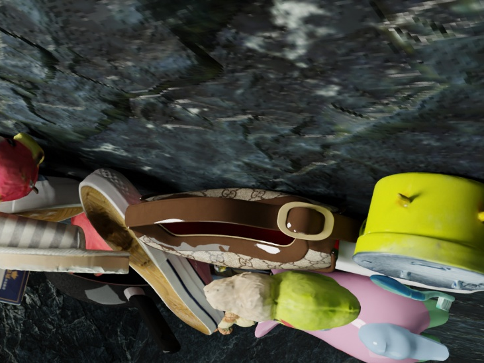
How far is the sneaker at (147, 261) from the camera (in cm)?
59.9
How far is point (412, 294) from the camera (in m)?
0.553
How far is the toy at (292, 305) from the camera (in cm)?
48.4
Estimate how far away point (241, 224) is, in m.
0.410
